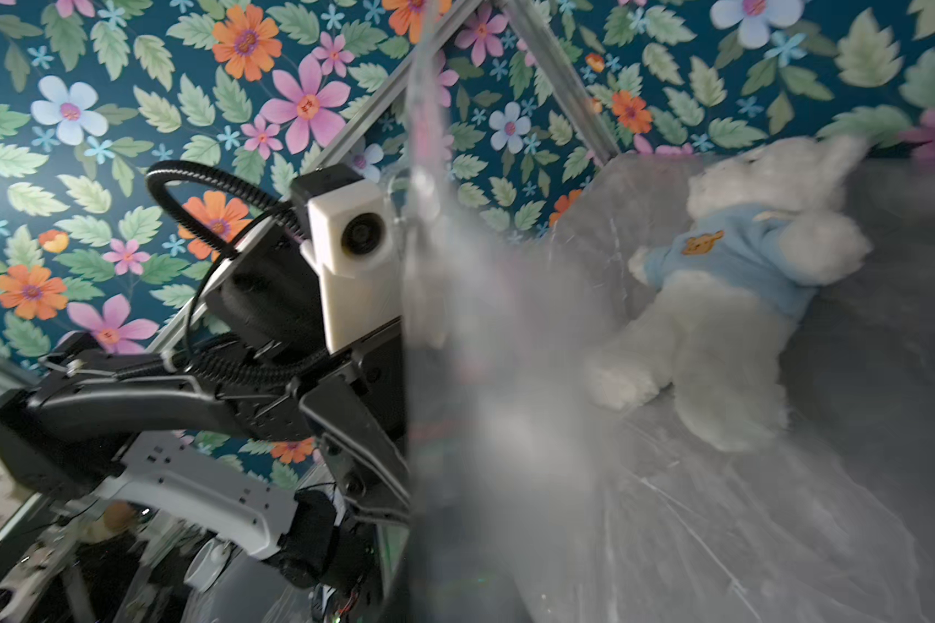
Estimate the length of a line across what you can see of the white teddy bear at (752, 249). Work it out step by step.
True size ≈ 26.8 cm
Opposite edges: (676, 409), (806, 138)
Size in the image = √((806 − 676)² + (409 − 138)²) = 301 px
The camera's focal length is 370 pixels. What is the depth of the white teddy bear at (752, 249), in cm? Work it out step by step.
Depth = focal length × true size / size in the image = 370 × 26.8 / 301 = 32.9 cm
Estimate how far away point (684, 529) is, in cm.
31.1
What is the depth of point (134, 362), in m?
0.30
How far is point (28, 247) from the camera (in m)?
0.59
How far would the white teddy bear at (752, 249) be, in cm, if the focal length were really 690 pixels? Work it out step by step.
Depth = focal length × true size / size in the image = 690 × 26.8 / 301 = 61.4 cm
